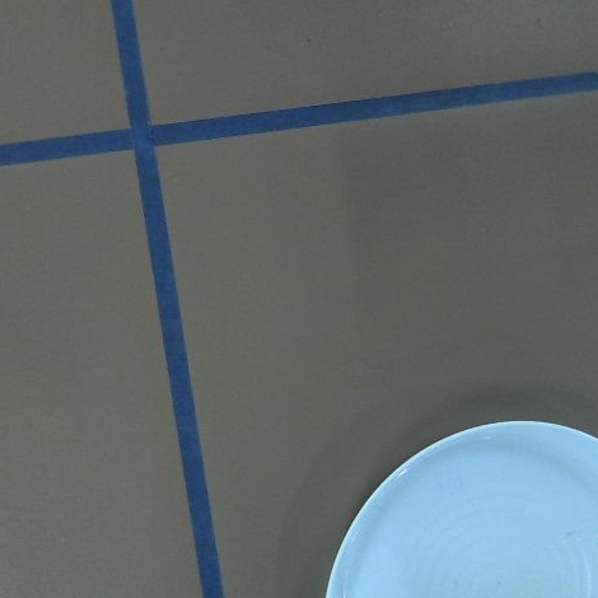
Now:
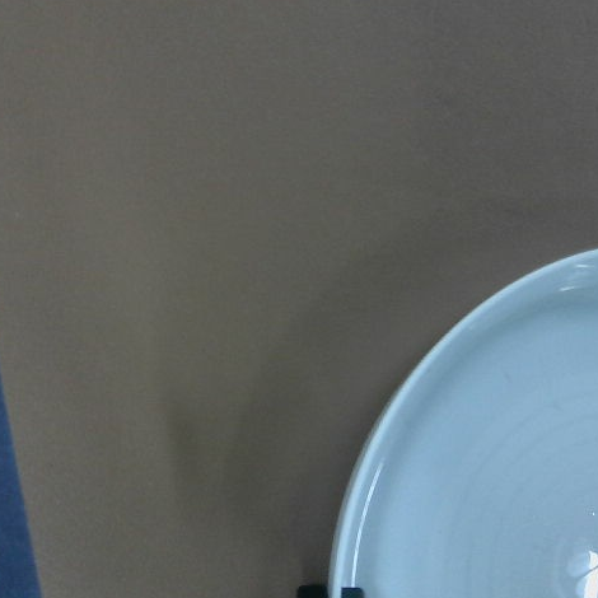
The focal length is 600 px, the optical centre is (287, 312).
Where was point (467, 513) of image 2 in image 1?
[445, 568]
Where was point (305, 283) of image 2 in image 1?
[355, 444]
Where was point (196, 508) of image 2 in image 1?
[299, 559]
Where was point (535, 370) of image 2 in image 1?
[484, 491]
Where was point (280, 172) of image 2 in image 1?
[342, 387]
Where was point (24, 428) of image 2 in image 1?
[217, 518]
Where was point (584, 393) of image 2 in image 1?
[514, 503]
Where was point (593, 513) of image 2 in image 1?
[521, 571]
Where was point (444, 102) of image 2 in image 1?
[432, 343]
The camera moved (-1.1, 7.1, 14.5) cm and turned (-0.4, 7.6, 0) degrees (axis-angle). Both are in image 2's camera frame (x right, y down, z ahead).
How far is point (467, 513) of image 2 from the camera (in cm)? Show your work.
In image 1: (445, 568)
Lens distortion: small
With the camera's turn undone = (445, 568) rotated by (0.4, -7.6, 0) degrees = (362, 557)
Shift in x = 362 − 467 = -105 px
Pixels from centre = 362 − 287 = 75 px
Depth = (focal length × move right − pixels from centre × move ahead) ÷ shift = (600 × (-1.1) − 75 × 14.5) ÷ (-105) = (-660 − 1087.5) ÷ (-105) = -1747.5 ÷ (-105) = 16.6 cm
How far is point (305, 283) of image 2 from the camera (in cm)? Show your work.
In image 1: (355, 444)
Lens distortion: small
With the camera's turn undone = (355, 444) rotated by (0.4, -7.6, 0) degrees = (275, 439)
Shift in y = 439 − 283 = 156 px
Pixels from centre = 439 − 312 = 127 px
Depth = (focal length × move down − pixels from centre × move ahead) ÷ shift = (600 × 7.1 − 127 × 14.5) ÷ 156 = (4260 − 1841.5) ÷ 156 = 2418.5 ÷ 156 = 15.5 cm
